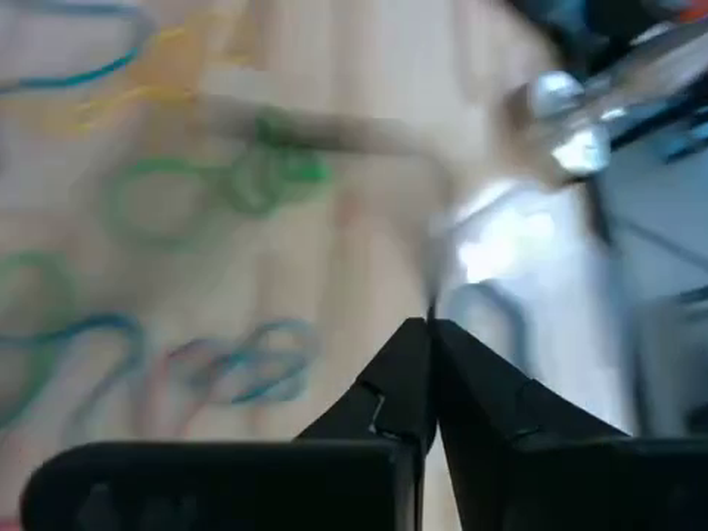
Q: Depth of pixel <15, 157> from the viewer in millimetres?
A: 233
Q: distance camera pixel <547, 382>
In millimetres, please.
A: 403
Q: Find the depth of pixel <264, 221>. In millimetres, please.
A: 297
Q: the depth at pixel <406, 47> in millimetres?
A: 443
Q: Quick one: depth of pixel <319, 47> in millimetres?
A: 374
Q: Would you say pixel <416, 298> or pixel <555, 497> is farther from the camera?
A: pixel <416, 298>
